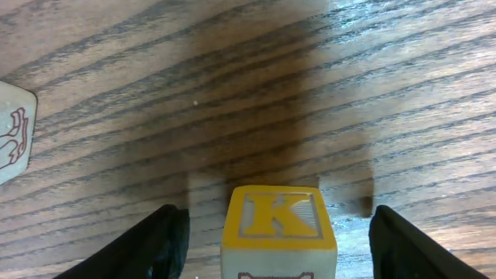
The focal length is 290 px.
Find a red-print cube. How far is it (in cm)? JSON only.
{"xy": [2, 139], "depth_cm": 8.4}
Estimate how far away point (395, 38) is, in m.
0.084
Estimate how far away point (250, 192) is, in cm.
9.5
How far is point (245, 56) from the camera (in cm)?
8.7
